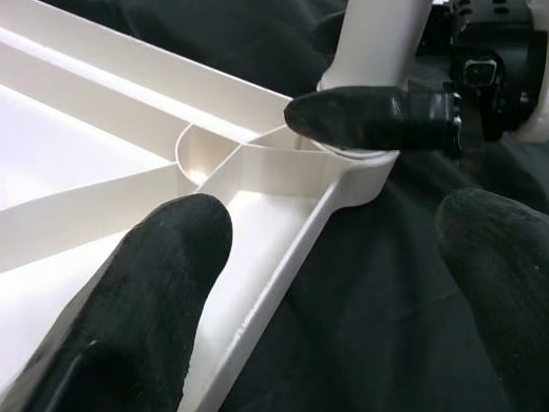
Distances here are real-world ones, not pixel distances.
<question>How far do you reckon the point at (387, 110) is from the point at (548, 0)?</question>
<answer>Around 2.8 inches, point to point.</answer>
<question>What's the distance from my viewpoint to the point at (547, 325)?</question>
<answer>The point at (547, 325) sits about 2.5 inches away.</answer>
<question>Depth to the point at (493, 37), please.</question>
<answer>Its depth is about 6.7 inches.</answer>
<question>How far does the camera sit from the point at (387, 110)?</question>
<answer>Close to 6.9 inches.</answer>
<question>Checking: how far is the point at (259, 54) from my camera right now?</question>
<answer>Looks like 12.3 inches.</answer>
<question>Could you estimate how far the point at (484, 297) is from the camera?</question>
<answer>Depth: 3.1 inches.</answer>
